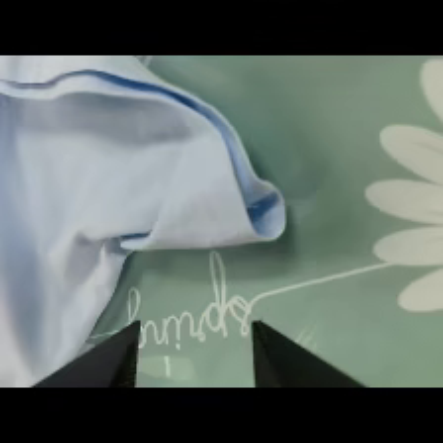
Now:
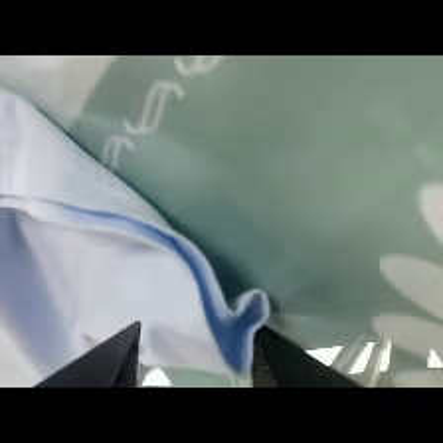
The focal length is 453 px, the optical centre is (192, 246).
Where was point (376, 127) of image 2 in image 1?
out of view
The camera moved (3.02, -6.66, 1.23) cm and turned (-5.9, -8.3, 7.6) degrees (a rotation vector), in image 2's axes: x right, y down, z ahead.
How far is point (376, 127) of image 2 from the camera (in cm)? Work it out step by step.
Same point in image 1: out of view, so can't triangulate
Depth ~ 12.1 cm
